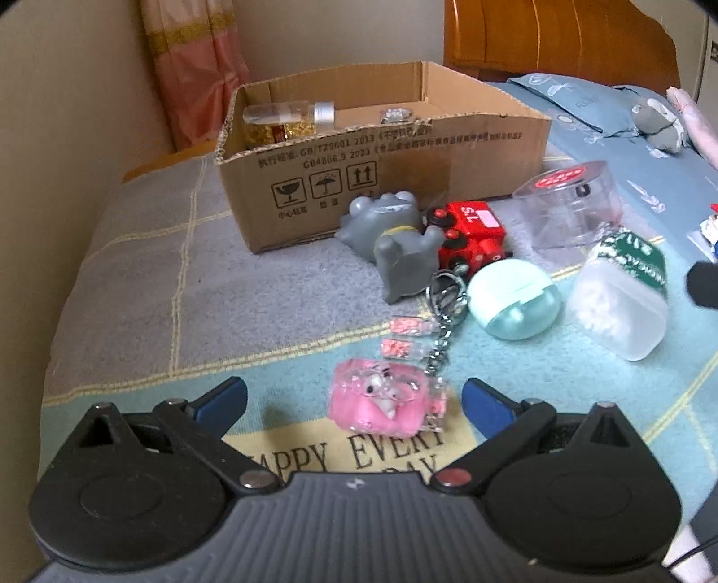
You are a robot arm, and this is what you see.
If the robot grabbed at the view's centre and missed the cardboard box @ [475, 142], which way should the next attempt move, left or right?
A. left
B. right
B. right

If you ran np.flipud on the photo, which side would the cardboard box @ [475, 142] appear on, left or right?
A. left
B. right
B. right

